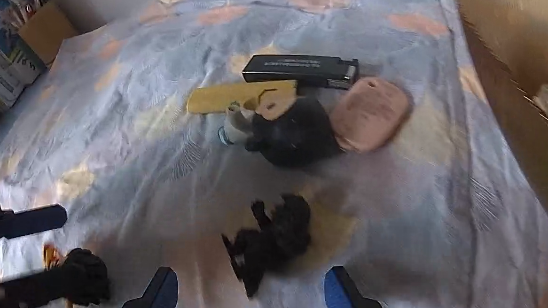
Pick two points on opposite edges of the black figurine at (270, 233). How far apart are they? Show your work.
True span ≈ 4.8 cm
Edge pixels: (232, 267), (307, 202)
Span in pixels = √((307 − 232)² + (267 − 202)²) = 99 px
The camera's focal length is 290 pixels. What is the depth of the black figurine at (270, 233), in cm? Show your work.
Depth = focal length × true span ÷ span in pixels = 290 × 4.8 ÷ 99 = 14.1 cm
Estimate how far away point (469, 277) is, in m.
0.10
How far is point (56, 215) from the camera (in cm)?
17.7
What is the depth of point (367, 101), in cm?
15.0
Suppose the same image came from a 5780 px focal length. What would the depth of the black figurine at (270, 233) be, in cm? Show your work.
Depth = focal length × true span ÷ span in pixels = 5780 × 4.8 ÷ 99 = 280.2 cm
